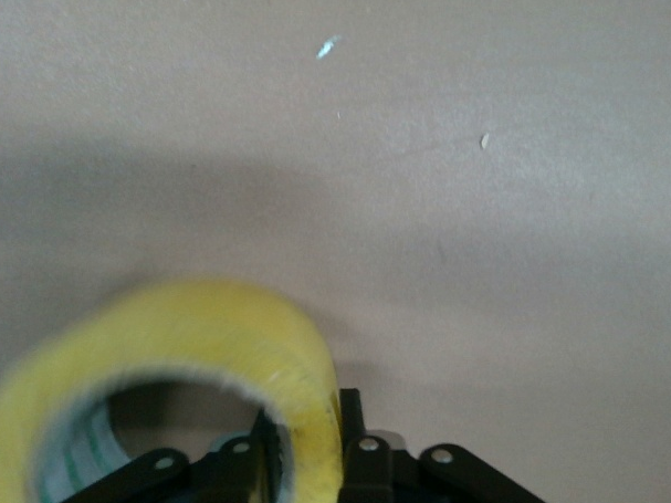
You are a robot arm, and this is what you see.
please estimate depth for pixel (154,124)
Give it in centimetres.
roughly 14.4 centimetres

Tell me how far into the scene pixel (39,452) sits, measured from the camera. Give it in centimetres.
roughly 11.9 centimetres

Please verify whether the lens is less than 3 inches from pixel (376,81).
no

